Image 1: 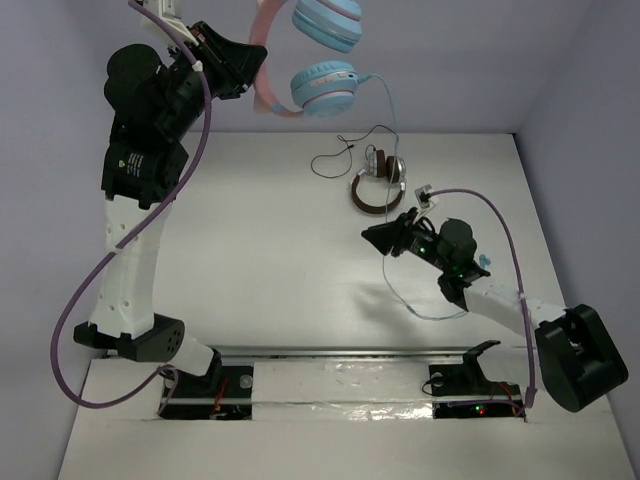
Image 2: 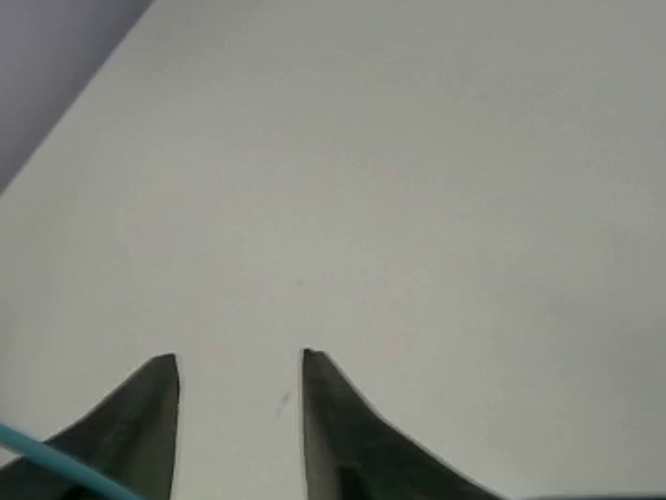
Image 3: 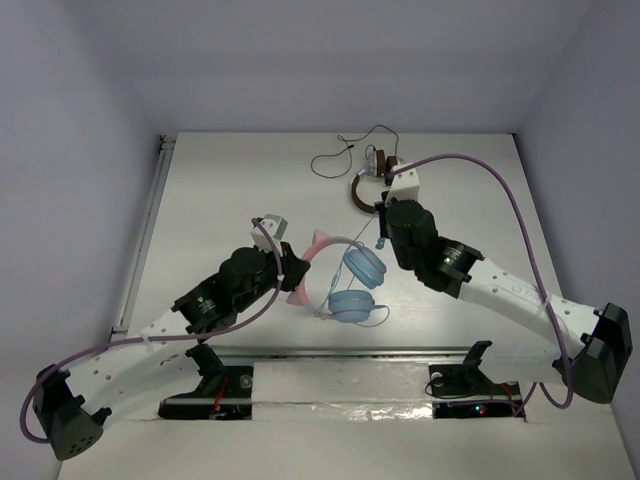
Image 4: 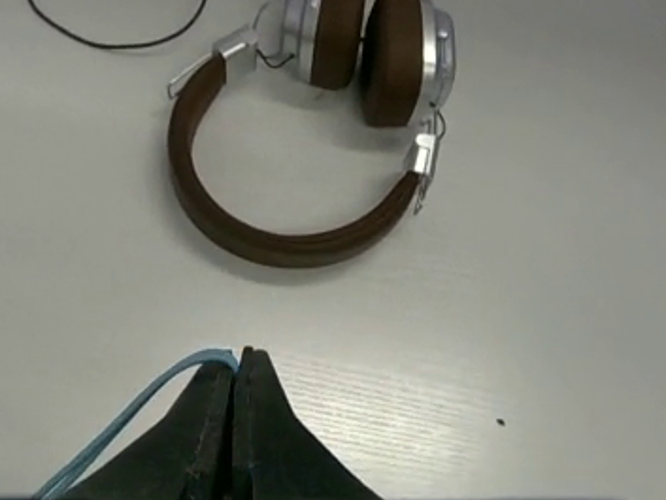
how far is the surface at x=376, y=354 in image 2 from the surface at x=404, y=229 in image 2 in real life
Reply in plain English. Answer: About 6.9 centimeters apart.
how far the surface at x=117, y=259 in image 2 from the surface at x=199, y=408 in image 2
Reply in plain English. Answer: Best guess: 15.6 centimeters.
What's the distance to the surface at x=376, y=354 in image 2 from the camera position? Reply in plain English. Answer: 35.4 centimeters.
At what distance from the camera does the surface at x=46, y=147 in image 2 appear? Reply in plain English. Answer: The camera is 65.6 centimeters from the surface at x=46, y=147 in image 2.
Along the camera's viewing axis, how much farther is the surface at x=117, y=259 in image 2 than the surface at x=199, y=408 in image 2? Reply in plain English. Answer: My estimate is 11.1 centimeters.
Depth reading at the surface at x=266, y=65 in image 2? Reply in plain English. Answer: It's roughly 52.9 centimeters from the lens.
